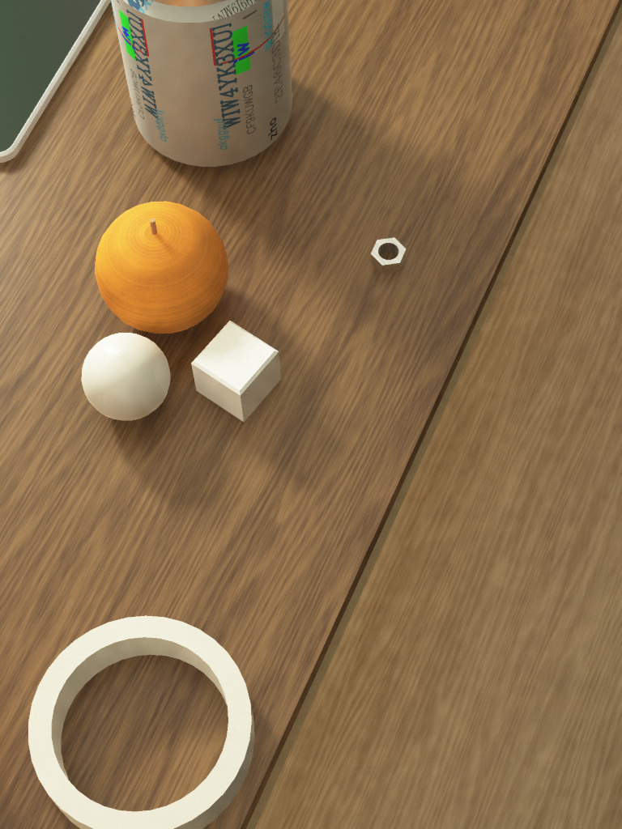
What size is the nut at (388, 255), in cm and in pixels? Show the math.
True size ≈ 1.8 cm
Endpoints: (388, 238), (388, 272)
Size in the image = 272 − 238 = 34 px
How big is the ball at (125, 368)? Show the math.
True size ≈ 4.2 cm
Endpoints: (125, 333), (125, 420)
Size in the image = 420 − 333 = 87 px
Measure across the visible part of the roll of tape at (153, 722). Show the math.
True size ≈ 9.6 cm
Endpoints: (28, 722), (253, 722)
Size in the image = 253 − 28 = 225 px
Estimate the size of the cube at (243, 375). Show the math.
True size ≈ 4.0 cm
Endpoints: (204, 349), (269, 392)
Size in the image = √((269 − 204)² + (392 − 349)²) = 78 px
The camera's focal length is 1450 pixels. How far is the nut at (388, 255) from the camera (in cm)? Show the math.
Distance from the camera = focal length × true size / size in the image = 1450 × 1.8 / 34 = 76.8 cm
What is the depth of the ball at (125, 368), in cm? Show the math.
Distance from the camera = focal length × true size / size in the image = 1450 × 4.2 / 87 = 70.0 cm
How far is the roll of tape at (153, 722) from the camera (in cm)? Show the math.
Distance from the camera = focal length × true size / size in the image = 1450 × 9.6 / 225 = 61.9 cm
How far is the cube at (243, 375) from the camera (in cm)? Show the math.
Distance from the camera = focal length × true size / size in the image = 1450 × 4.0 / 78 = 74.4 cm
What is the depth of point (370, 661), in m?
1.32
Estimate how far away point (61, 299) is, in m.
0.75
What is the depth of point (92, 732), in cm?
64.2
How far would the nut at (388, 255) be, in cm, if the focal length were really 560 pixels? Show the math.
Distance from the camera = focal length × true size / size in the image = 560 × 1.8 / 34 = 29.6 cm
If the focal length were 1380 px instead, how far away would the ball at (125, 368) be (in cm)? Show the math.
Distance from the camera = focal length × true size / size in the image = 1380 × 4.2 / 87 = 66.6 cm
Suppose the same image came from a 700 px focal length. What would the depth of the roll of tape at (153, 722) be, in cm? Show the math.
Distance from the camera = focal length × true size / size in the image = 700 × 9.6 / 225 = 29.9 cm
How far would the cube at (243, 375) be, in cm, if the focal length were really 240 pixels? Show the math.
Distance from the camera = focal length × true size / size in the image = 240 × 4.0 / 78 = 12.3 cm
